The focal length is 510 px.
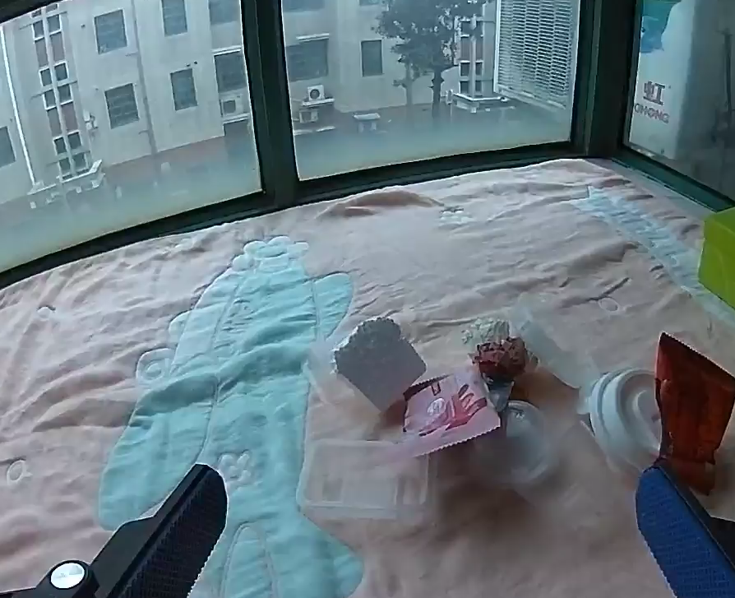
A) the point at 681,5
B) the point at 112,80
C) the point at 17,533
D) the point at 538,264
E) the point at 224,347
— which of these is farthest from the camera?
the point at 681,5

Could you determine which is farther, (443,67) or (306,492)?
(443,67)

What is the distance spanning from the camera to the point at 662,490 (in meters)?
0.090

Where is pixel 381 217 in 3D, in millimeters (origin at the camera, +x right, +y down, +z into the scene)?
(19, -114, 708)

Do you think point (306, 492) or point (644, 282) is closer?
point (306, 492)

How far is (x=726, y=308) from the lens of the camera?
467mm

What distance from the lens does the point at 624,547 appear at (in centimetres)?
26.6

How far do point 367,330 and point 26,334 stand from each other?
1.510ft

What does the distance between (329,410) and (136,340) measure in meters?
0.253

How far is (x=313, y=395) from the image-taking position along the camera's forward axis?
42.4cm

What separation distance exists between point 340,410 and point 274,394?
6.4 centimetres

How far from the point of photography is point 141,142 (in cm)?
69.1

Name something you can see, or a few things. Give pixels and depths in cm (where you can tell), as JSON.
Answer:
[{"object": "blanket", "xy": [17, 393], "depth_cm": 44.8}, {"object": "white foam block", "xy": [379, 364], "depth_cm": 39.5}, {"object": "pink sachet", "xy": [449, 414]}]

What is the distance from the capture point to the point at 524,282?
1.768 ft

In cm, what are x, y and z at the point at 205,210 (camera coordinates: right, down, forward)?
(-25.8, -14.0, 76.4)

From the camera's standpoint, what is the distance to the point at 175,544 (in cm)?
8.5

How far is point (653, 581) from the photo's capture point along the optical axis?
24.1cm

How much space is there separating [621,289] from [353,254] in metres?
0.323
